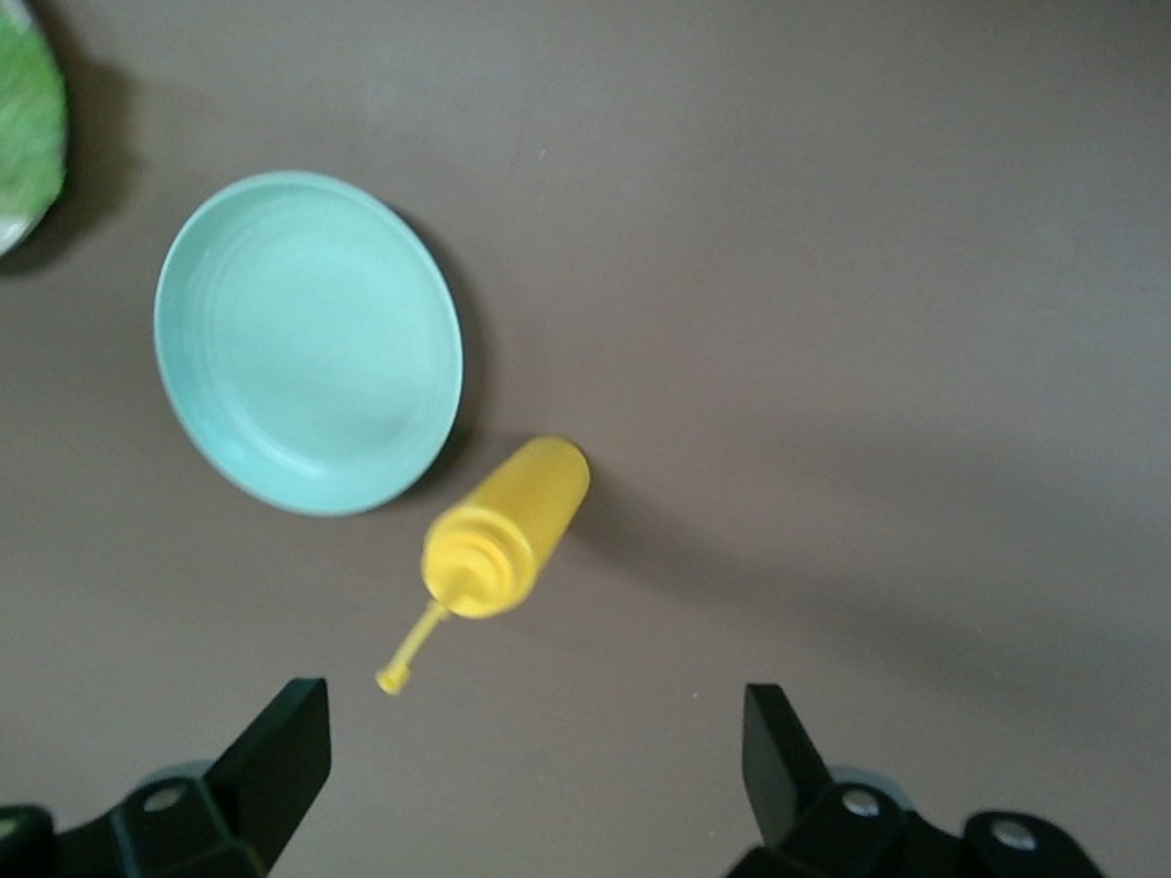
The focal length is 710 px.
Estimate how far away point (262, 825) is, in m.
0.119
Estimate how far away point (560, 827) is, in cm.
49.6
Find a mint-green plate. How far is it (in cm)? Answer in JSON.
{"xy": [306, 328], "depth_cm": 43.1}
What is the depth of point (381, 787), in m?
0.519
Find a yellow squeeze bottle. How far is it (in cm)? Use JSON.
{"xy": [489, 547], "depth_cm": 28.5}
